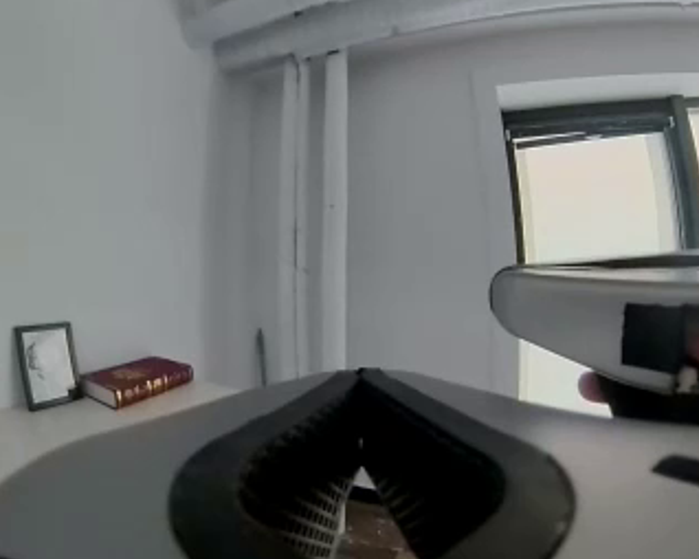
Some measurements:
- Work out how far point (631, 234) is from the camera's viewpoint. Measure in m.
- Approximately 1.225 m.
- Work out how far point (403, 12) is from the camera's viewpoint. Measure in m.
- Approximately 0.893 m.
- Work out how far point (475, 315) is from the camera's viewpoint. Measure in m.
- Approximately 1.198 m.
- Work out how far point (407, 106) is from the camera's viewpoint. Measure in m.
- Approximately 1.201 m.
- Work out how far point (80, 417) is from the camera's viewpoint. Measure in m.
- Approximately 0.651 m.
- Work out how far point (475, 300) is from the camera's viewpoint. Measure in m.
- Approximately 1.194 m.
